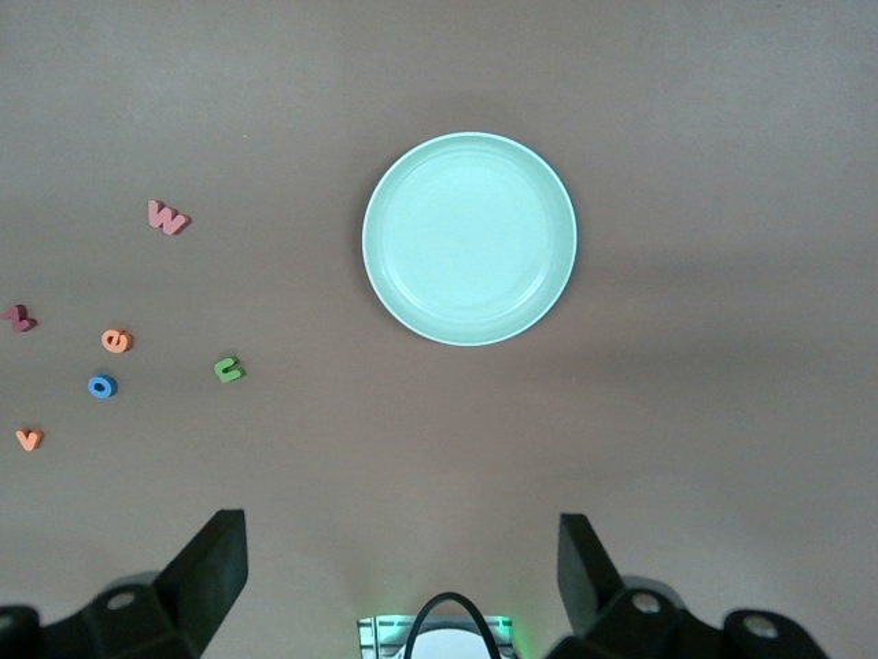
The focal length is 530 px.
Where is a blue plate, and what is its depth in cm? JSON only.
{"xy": [471, 223], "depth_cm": 50.6}
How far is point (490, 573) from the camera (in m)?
0.65
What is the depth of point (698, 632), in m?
0.10
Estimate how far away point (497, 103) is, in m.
0.48
